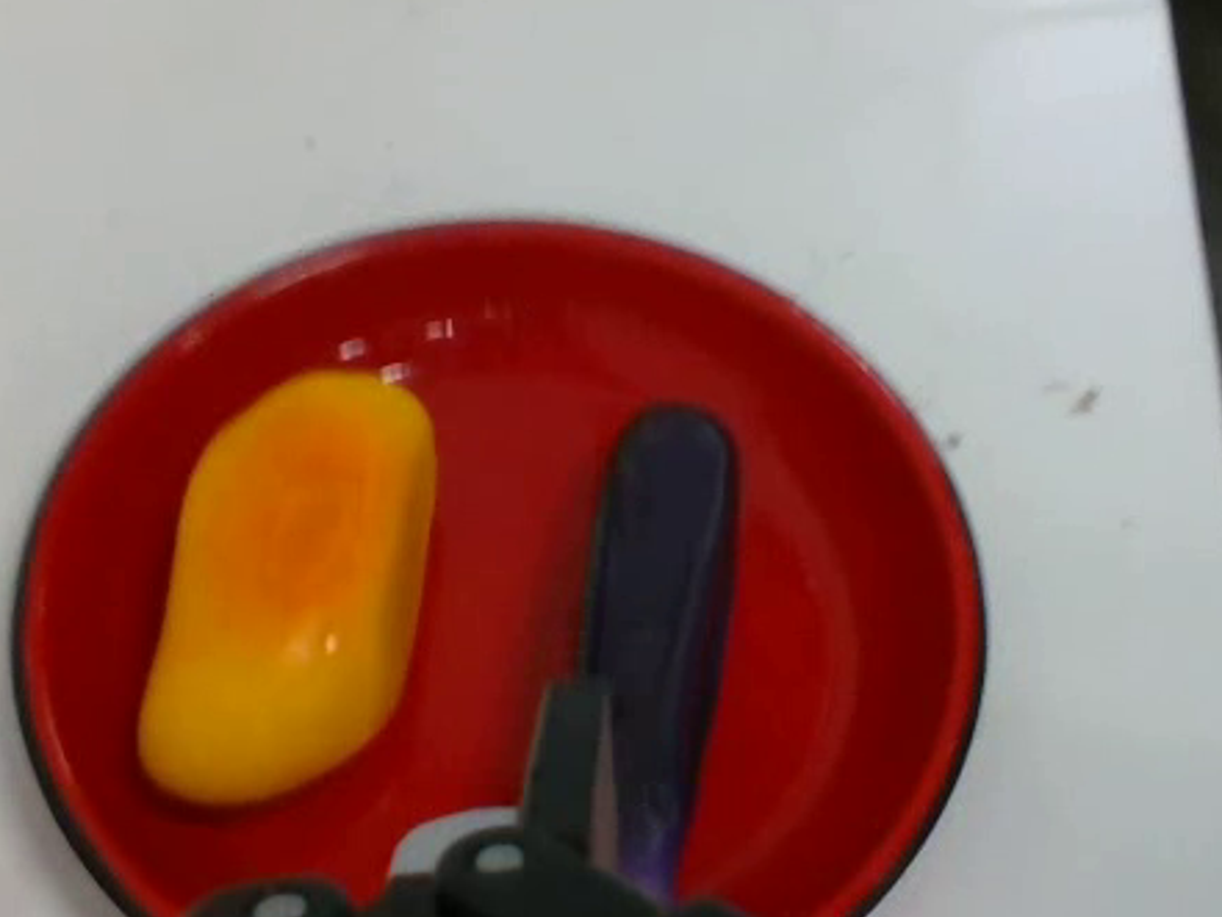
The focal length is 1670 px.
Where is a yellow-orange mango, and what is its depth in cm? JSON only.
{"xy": [297, 583], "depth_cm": 40.4}
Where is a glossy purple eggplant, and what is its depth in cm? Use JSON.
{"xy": [660, 583], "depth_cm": 41.8}
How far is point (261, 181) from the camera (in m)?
0.544
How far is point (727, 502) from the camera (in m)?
0.441
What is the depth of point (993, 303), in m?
0.548
